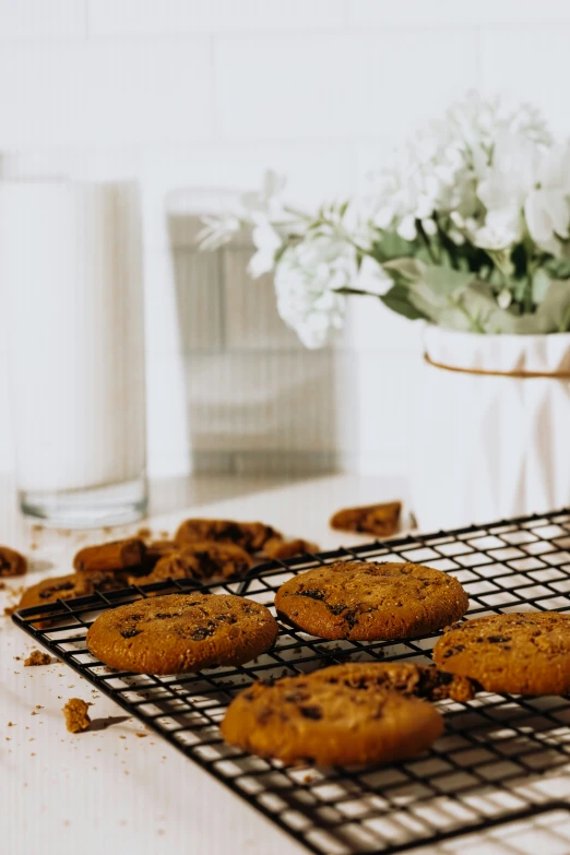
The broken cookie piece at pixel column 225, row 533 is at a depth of 768 millimetres.
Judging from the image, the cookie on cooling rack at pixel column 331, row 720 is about 65 millimetres long.
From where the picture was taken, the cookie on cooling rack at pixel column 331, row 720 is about 523 millimetres away.
